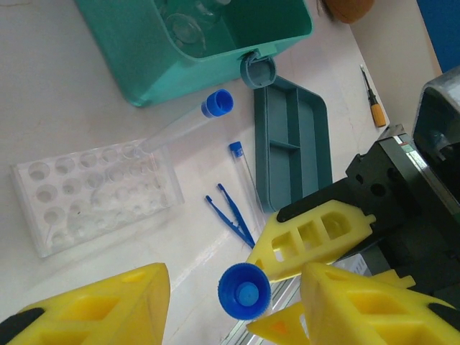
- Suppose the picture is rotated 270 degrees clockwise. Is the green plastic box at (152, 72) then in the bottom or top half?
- Bottom.
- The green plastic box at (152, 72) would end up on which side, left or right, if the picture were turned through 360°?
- Left.
